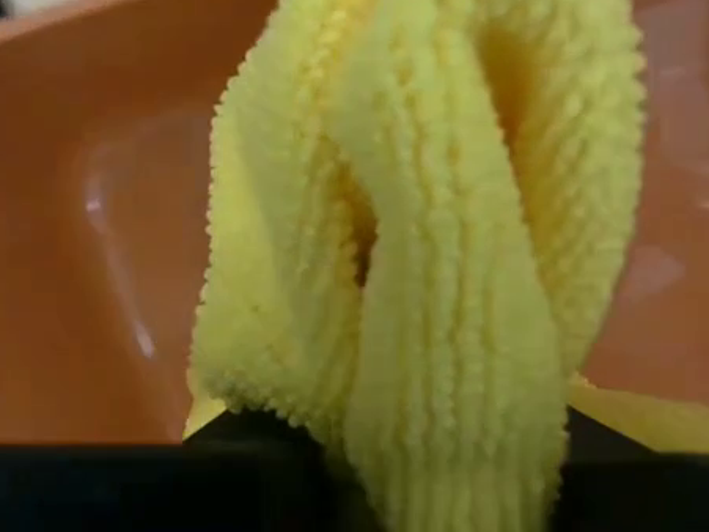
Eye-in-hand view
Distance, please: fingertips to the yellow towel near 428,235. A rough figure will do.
6 cm
